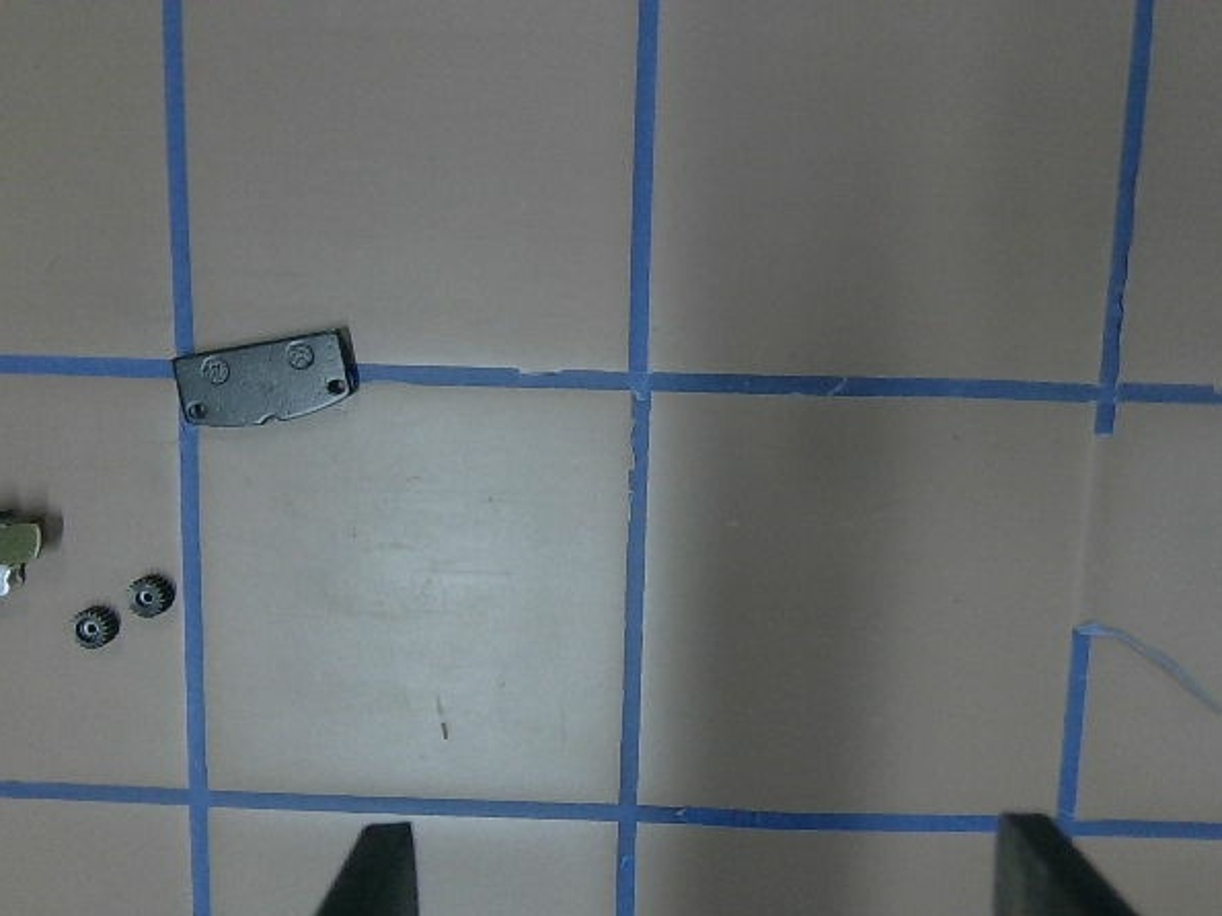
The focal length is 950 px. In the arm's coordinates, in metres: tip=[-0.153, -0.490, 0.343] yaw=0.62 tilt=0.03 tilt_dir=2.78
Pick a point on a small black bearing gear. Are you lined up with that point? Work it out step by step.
Small black bearing gear: pixel (153, 594)
Where the gripper would land: (666, 546)
Gap right in the picture ≈ -0.277 m
Gap up in the picture ≈ -0.022 m
Picture right, in the arm's axes = (cos(yaw), sin(yaw)) = (cos(0.62), sin(0.62)) = (0.814, 0.581)
Picture up, in the arm's axes = (-sin(yaw), cos(yaw)) = (-0.581, 0.814)
Move = gap right · picture right + gap up · picture up = -0.277 · (0.814, 0.581) + (-0.022) · (-0.581, 0.814) = (-0.213, -0.179) m
New position = tip + move = (-0.153, -0.490) + (-0.213, -0.179) = (-0.366, -0.669) m
Length of the move = √((-0.213)² + (-0.179)²) = 0.278 m
Lined up (within 0.02 m)? 0.278 ≥ 0.02, so no
